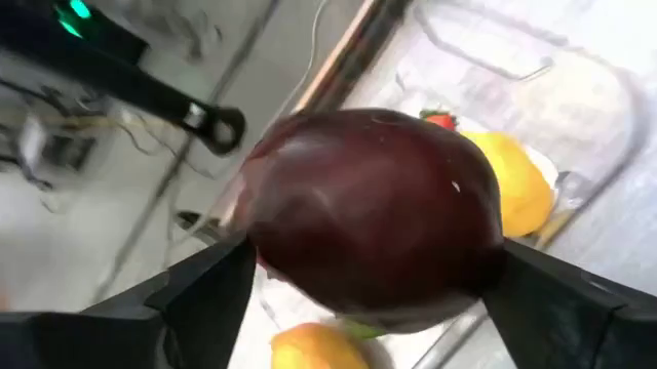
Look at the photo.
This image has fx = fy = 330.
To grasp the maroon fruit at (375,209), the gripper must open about 7.9cm.
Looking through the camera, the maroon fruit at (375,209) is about 7.7cm away.
